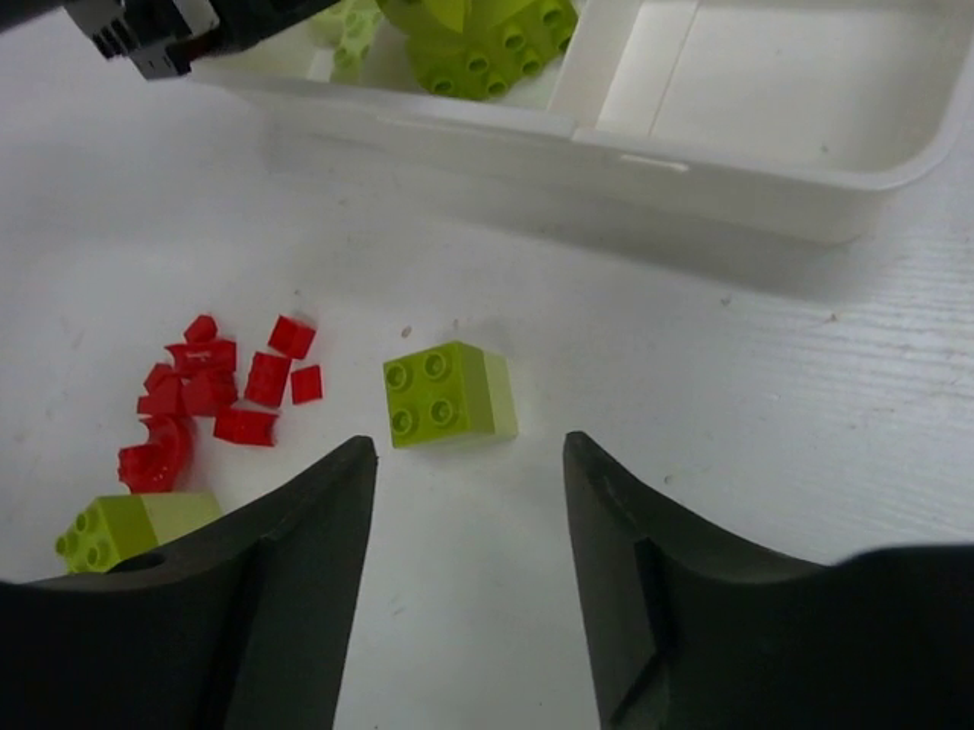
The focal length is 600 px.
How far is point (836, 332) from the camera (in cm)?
18.6
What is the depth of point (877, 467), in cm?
17.7
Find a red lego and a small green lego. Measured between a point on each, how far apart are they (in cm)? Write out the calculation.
Red lego: at (292, 335), depth ≈ 27.6 cm
Small green lego: at (448, 391), depth ≈ 20.1 cm
Difference in the image plane ≈ 8.0 cm
Depth difference = 27.6 - 20.1 = 7.5 cm
Straight-line distance = sqrt(difference in the image plane^2 + depth difference^2) = sqrt(8.0^2 + 7.5^2) = 11.0 cm
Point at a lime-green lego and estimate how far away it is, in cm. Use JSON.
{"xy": [116, 528], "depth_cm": 24.5}
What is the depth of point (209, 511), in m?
0.287
